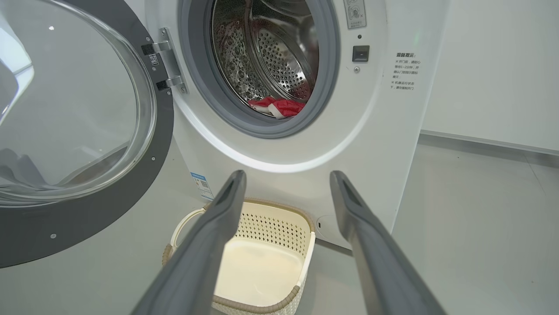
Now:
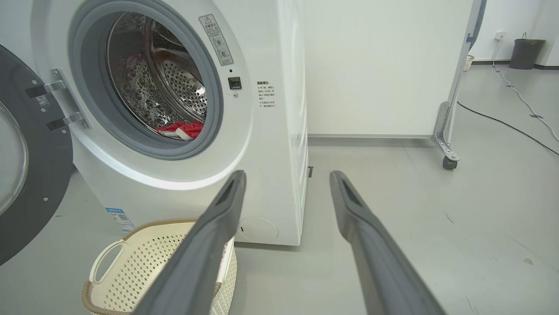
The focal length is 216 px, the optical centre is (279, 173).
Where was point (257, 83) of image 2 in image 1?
[397, 55]
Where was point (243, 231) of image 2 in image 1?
[320, 228]
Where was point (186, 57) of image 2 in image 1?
[285, 27]
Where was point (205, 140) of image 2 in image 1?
[305, 120]
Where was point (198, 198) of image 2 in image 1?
[282, 183]
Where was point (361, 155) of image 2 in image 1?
[466, 162]
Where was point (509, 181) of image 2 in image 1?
out of view
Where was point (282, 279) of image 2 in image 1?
[355, 290]
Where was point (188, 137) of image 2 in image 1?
[280, 115]
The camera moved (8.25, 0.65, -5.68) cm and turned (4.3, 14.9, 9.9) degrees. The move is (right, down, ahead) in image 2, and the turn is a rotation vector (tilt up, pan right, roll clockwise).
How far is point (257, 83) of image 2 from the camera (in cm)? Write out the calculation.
Match in image 1: (397, 55)
Lens distortion: small
Without the rotation = (397, 55) rotated by (-4.3, -14.9, -9.9) degrees = (312, 72)
Shift in x = 312 - 257 = 55 px
Pixels from centre = 312 - 279 = 33 px
Depth = (focal length × move right - pixels from centre × move ahead) / shift = (216 × 8.25 - 33 × (-5.68)) / 55 = (1782 - (-187.44)) / 55 = 1969.44 / 55 = 35.8 cm
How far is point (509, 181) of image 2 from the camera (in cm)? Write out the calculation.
Match in image 1: out of view, so can't triangulate
Estimated depth ≈ 76.4 cm
